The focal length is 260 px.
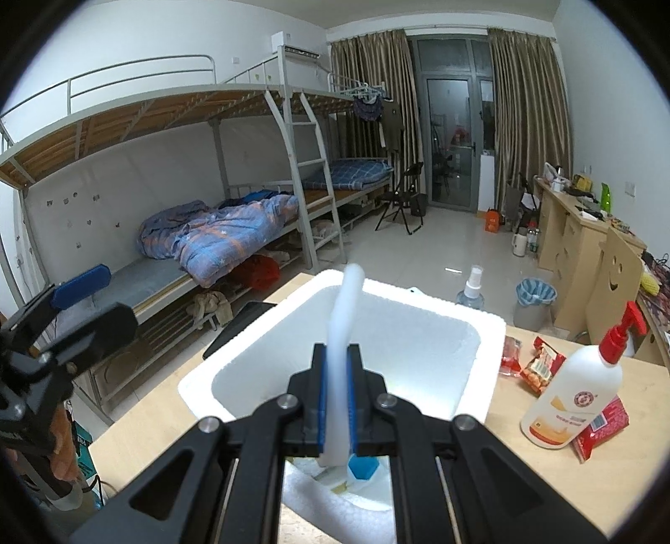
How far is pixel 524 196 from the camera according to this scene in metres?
2.071

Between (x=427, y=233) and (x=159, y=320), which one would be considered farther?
(x=427, y=233)

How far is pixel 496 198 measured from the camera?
2.685 m

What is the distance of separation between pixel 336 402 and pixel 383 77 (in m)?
3.883

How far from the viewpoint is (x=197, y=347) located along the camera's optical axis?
1431mm

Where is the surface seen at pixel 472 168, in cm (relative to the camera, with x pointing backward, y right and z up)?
(-284.6, 184.5, 157.4)

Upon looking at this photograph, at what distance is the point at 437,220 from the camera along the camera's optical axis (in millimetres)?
2968

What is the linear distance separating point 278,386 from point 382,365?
0.105 meters

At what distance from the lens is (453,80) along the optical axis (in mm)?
2336

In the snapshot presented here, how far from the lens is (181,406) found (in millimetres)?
293

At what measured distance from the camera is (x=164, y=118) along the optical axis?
124.3 centimetres

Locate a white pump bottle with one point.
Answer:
[574, 398]

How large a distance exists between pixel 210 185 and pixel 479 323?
8.343 feet

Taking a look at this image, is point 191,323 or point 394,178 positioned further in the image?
point 394,178

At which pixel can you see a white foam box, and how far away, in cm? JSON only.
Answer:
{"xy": [197, 387], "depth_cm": 14.2}

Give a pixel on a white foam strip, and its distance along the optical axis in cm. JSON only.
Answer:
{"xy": [346, 301], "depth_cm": 13.2}

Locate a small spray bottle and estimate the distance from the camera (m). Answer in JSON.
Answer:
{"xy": [471, 289], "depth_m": 0.305}

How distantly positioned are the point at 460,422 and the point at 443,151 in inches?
148.18

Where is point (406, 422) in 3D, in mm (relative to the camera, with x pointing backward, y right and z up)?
(-69, 22, -42)

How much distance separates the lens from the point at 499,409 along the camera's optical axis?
24.8 centimetres

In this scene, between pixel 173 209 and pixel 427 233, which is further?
pixel 427 233
